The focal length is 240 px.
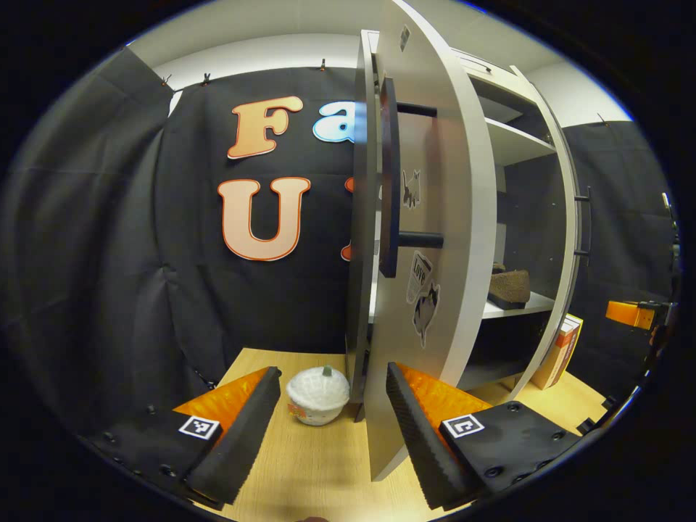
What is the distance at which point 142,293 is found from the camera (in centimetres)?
51.9

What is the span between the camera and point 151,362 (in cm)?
49.4

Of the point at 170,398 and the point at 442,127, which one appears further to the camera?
the point at 170,398

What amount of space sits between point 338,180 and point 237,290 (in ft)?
1.858

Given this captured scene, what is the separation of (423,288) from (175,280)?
2.730 feet

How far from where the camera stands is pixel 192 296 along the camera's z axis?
2.379 feet

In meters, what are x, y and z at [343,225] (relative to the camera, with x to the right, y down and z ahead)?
(-0.014, -0.130, 0.744)

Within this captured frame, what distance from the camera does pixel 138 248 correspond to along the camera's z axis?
0.516m

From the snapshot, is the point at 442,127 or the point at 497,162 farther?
the point at 497,162

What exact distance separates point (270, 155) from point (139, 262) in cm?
60.3

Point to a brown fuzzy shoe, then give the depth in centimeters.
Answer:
(510, 286), 36.6 centimeters

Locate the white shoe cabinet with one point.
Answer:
(514, 145)

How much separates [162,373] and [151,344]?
0.448 feet

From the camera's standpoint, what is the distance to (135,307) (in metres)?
0.487

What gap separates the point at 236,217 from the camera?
0.711 m

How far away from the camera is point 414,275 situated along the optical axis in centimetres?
18.7

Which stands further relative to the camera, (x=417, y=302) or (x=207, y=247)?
(x=207, y=247)

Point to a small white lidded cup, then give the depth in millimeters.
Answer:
(318,394), 378 millimeters

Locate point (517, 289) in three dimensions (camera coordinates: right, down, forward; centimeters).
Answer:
(32.1, 5.9, 34.9)

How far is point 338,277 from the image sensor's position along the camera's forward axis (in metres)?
0.777
